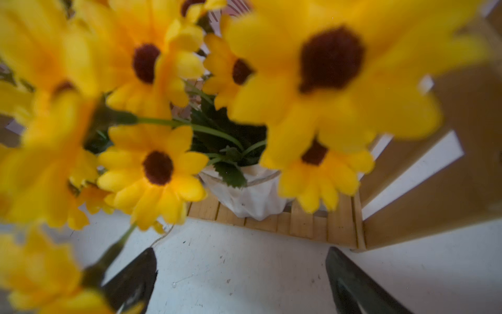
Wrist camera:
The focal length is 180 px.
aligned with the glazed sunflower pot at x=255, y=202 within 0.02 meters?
Yes.
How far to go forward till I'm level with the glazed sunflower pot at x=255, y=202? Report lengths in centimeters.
Approx. 3.6 centimeters.
